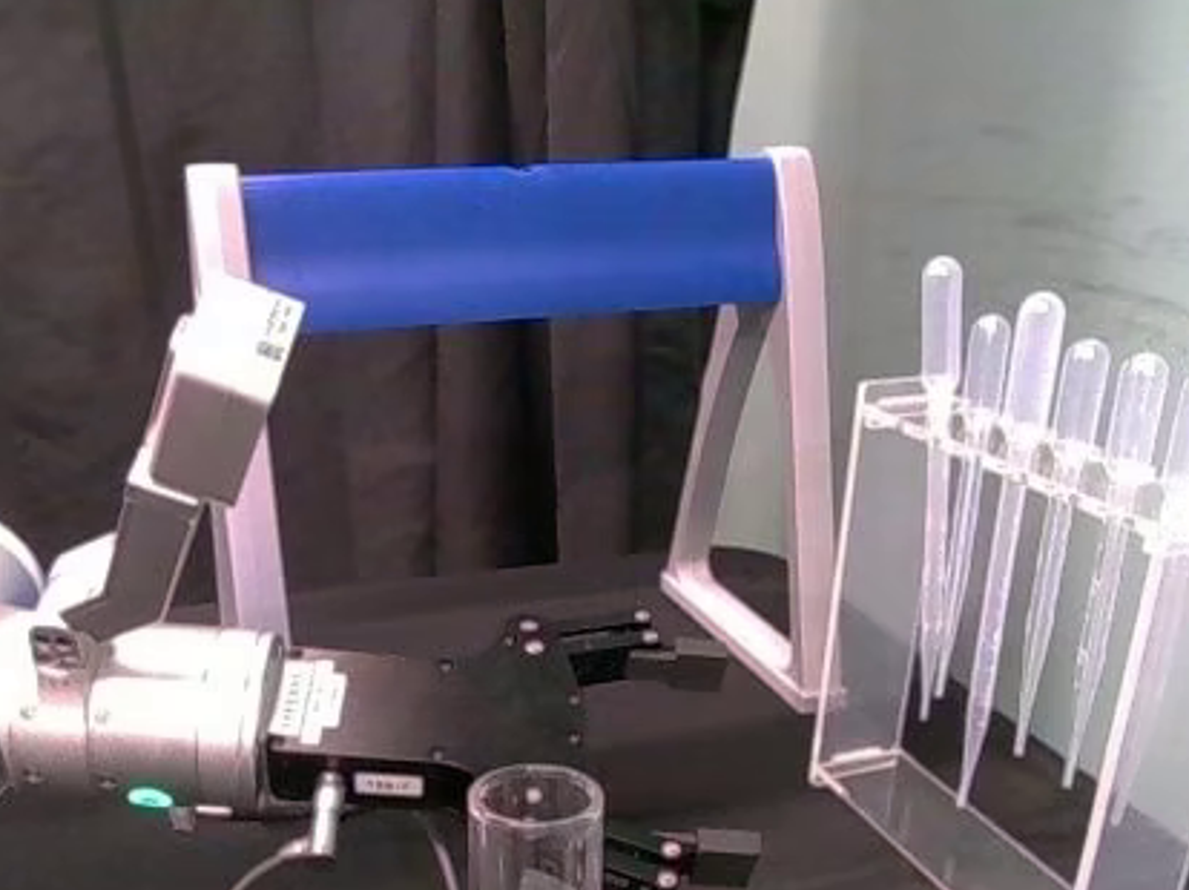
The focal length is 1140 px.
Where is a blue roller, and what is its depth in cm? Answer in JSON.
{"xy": [397, 245], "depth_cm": 50.1}
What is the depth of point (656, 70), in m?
0.820
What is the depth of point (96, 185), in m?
1.156
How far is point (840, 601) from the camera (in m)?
0.501
